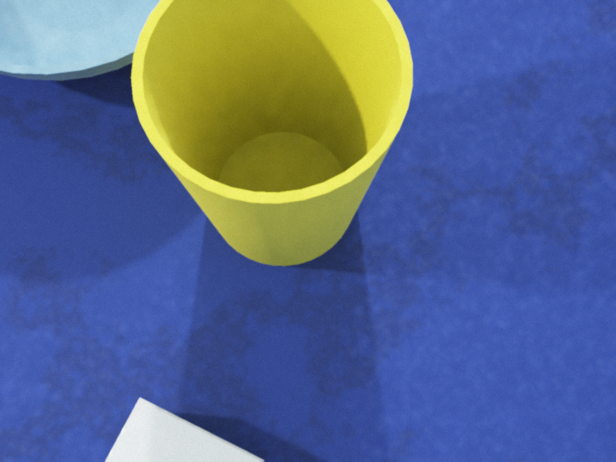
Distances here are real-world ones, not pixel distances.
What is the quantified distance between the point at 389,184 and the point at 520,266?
0.188 ft

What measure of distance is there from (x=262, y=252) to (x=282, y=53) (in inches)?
2.69

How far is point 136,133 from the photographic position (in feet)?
1.265

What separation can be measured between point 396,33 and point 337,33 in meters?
0.035

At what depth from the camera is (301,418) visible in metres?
0.352

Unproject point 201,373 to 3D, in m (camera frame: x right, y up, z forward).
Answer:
(-0.038, -0.051, 0.357)

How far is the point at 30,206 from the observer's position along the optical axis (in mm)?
377

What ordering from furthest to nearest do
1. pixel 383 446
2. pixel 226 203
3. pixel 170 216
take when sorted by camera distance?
pixel 170 216, pixel 383 446, pixel 226 203

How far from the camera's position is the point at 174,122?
313 mm

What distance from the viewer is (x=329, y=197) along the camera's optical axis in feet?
0.904

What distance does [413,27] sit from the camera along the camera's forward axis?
1.309ft

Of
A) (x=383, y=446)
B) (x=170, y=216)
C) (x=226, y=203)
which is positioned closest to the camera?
(x=226, y=203)

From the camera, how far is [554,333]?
14.21 inches

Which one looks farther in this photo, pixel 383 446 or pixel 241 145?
pixel 241 145

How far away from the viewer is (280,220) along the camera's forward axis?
28.9 cm

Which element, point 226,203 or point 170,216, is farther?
point 170,216

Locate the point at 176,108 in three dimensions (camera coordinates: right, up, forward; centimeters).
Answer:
(-4.1, 3.9, 31.5)

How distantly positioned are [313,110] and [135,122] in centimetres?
7.3

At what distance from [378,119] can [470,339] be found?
9.5 centimetres

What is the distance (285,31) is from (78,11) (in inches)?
4.50

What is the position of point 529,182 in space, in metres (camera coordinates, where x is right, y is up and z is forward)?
(0.084, 0.018, 0.379)

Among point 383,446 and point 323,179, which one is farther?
point 323,179

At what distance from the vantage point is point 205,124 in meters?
0.345
